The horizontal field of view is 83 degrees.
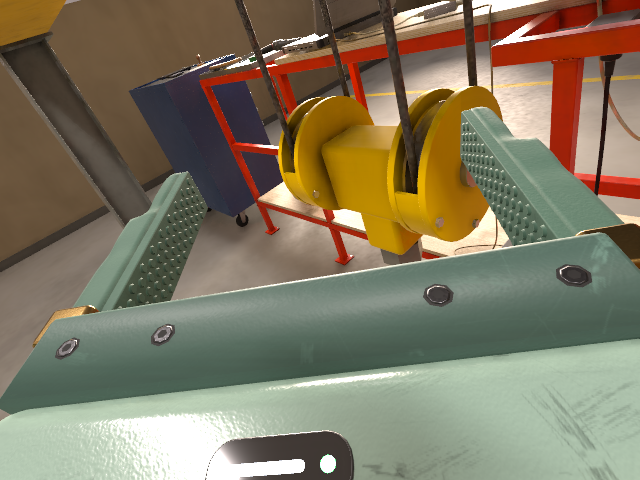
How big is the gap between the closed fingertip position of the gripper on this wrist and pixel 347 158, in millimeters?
281

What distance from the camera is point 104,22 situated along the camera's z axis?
324.0cm

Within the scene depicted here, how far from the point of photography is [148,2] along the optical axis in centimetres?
342.2

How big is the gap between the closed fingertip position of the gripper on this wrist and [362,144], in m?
0.275

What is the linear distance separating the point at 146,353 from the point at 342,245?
1.683 metres

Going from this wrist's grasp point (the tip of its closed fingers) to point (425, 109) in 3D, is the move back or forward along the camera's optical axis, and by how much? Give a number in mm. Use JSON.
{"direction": "forward", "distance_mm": 191}

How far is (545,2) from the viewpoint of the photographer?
2.142 ft

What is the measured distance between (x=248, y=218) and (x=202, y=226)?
15.39 inches

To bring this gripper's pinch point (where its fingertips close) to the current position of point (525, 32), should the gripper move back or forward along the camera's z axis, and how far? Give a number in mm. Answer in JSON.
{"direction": "forward", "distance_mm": 438}

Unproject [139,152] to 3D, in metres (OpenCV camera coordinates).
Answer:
(-1.853, -0.898, 3.681)

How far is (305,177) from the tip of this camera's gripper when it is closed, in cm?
30.5

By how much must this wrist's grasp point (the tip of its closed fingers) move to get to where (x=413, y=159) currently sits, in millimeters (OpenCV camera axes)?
(82, -40, 170)

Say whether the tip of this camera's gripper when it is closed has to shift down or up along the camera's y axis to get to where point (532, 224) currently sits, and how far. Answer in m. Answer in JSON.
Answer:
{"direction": "down", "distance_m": 0.028}

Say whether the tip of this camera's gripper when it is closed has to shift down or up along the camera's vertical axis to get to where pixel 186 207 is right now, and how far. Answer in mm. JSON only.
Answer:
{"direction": "down", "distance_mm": 19}

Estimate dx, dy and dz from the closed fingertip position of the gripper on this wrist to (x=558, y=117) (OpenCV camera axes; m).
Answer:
(0.378, -0.163, 0.420)

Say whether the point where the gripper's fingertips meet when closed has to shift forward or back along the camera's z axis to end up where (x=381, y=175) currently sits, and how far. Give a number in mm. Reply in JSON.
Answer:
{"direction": "forward", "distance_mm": 247}

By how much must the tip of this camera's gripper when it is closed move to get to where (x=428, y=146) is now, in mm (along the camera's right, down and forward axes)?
(91, -47, 154)

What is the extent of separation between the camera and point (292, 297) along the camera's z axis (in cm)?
6.7

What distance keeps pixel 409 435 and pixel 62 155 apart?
407.7 cm

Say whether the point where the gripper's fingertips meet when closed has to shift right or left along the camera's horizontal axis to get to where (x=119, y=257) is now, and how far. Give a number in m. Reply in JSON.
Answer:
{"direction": "left", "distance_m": 0.064}
